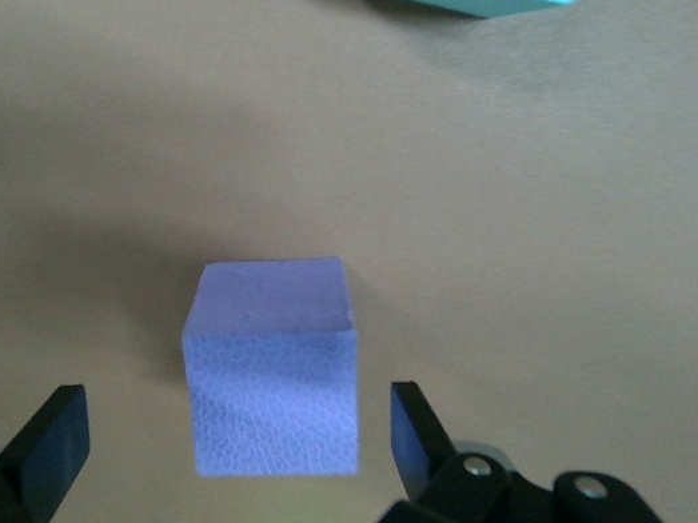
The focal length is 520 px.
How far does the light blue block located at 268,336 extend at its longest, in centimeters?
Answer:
It's about 8.0 cm long.
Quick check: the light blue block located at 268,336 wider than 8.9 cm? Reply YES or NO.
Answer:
NO
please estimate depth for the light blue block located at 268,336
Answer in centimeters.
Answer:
About 16.6 cm from the camera.
